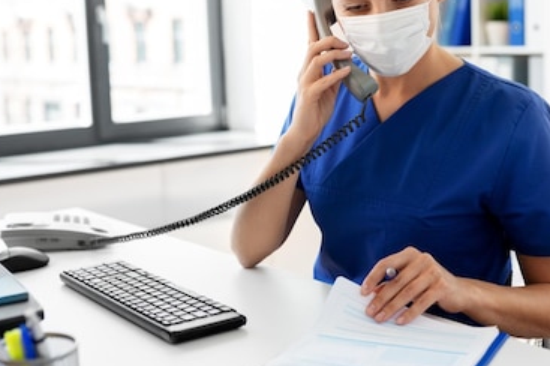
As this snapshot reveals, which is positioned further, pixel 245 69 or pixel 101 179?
pixel 245 69

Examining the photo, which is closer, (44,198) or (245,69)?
(44,198)

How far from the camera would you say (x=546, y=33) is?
3248 mm

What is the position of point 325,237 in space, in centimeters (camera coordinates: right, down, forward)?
(9, 9, 152)

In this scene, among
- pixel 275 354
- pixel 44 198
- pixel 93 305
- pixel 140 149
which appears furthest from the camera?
pixel 140 149

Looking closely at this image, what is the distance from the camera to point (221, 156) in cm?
313

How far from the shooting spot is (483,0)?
3481mm

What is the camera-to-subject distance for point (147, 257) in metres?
1.60

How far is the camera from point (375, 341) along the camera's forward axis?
1.10 m

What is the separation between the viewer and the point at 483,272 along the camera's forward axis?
1442mm

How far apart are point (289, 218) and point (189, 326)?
46cm

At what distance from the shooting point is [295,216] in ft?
5.29

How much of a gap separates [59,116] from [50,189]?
68 centimetres

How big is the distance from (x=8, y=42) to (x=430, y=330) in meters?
2.42

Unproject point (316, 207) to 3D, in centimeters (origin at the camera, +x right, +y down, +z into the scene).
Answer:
(7, 4, 152)

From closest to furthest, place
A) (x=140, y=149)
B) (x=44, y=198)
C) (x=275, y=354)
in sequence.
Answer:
1. (x=275, y=354)
2. (x=44, y=198)
3. (x=140, y=149)

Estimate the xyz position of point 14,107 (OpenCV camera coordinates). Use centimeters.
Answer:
(-96, -28, 318)

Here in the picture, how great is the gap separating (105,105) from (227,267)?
1.95 m

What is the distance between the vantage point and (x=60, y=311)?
1.29 metres

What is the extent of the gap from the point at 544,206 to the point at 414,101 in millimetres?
272

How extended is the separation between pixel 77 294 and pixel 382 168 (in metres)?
0.53

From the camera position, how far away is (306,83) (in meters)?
1.49
